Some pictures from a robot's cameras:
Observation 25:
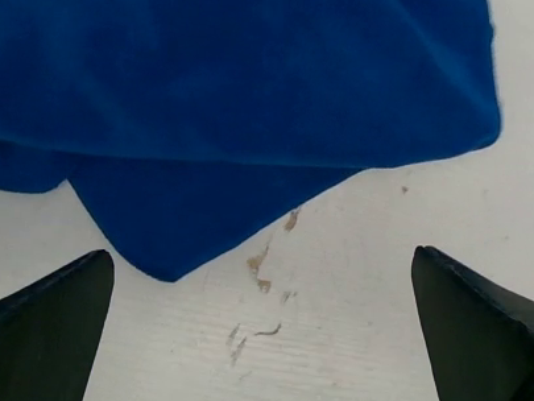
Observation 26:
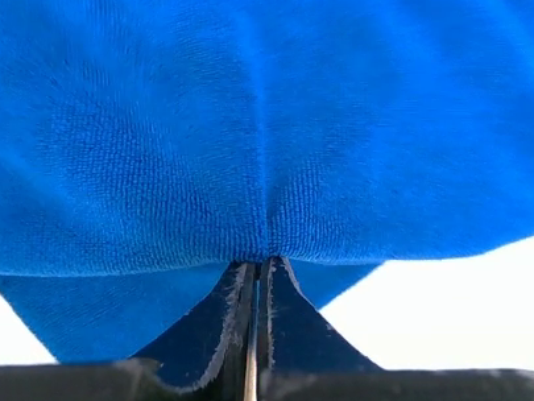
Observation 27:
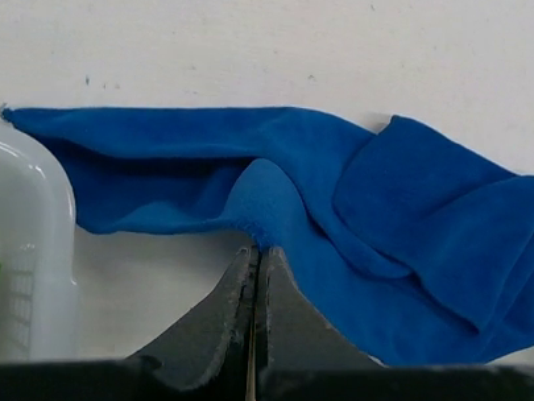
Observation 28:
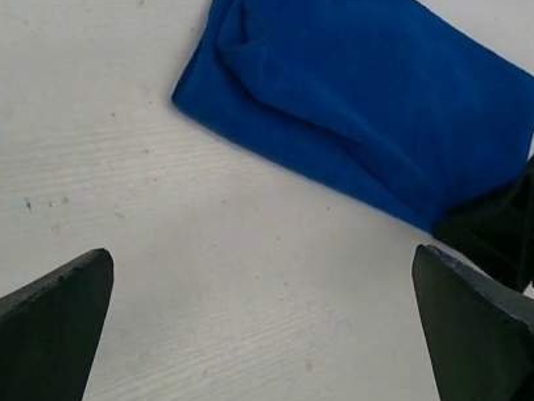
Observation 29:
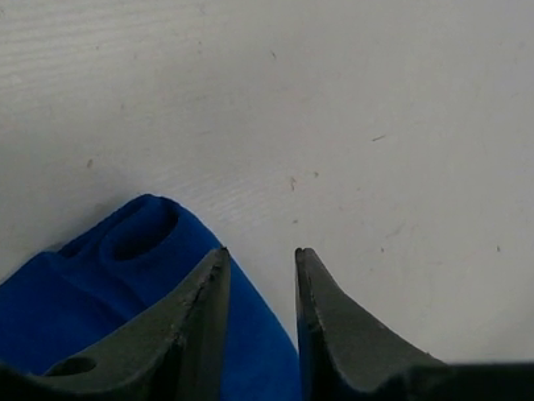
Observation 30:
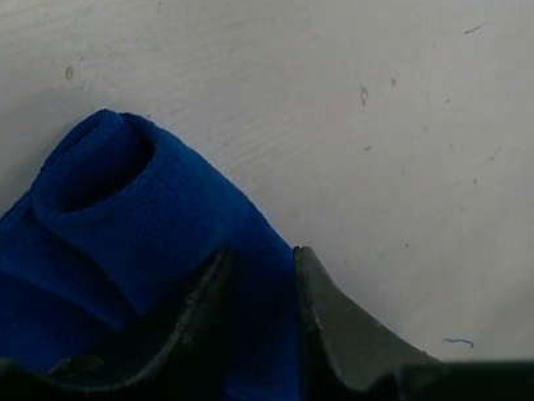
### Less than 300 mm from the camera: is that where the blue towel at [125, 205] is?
Yes

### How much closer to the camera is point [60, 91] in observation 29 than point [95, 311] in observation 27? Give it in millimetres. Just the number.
106

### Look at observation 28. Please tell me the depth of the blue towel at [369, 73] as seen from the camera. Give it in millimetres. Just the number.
377

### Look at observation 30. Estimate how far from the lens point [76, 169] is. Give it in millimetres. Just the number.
131

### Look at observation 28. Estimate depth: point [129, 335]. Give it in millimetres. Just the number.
297

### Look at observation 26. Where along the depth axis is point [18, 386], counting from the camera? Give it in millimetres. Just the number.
34

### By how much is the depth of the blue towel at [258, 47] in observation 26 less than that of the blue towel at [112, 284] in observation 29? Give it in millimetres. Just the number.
59

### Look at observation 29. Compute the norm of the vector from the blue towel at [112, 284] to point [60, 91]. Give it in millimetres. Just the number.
79

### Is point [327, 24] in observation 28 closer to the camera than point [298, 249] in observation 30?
No

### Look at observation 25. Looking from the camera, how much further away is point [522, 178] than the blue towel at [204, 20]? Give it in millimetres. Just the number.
74

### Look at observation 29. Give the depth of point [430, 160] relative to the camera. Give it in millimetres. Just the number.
317

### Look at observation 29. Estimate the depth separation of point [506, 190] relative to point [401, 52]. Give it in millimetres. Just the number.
67

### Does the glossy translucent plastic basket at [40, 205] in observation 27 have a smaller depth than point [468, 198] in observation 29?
Yes

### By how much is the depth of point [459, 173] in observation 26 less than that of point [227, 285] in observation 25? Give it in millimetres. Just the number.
140

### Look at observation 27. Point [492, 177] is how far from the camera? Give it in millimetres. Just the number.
400

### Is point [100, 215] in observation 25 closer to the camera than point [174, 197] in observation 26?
No

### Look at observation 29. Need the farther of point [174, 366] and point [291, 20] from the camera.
point [291, 20]

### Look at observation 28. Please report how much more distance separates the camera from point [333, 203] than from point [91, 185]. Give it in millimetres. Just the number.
70

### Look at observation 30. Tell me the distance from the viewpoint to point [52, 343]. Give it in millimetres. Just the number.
141

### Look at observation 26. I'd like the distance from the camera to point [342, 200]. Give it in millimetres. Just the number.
147

